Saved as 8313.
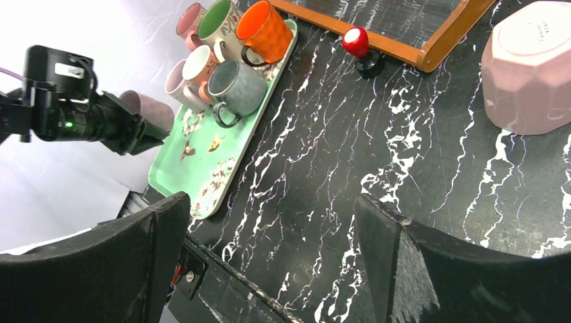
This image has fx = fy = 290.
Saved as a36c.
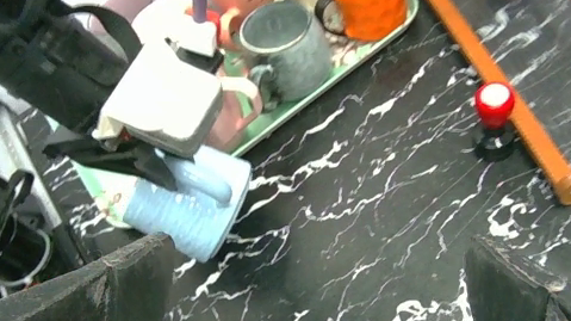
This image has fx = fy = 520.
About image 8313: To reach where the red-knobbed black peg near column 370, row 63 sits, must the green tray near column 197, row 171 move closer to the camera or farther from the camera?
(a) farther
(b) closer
b
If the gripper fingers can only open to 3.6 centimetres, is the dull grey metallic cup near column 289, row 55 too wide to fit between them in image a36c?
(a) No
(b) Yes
b
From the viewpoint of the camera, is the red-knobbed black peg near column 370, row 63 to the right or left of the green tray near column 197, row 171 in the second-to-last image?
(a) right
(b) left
a
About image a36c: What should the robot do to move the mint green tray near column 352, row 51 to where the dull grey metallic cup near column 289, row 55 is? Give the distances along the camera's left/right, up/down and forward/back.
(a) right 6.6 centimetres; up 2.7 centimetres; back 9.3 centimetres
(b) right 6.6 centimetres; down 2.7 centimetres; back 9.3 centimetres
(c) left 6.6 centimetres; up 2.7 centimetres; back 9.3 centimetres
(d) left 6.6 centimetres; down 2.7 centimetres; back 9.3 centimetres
d
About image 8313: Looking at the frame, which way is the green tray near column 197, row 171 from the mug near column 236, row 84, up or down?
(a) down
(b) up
a
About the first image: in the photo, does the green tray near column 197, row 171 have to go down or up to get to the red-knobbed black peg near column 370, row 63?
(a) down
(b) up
b
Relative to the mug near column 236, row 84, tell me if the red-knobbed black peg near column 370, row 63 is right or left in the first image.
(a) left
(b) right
b
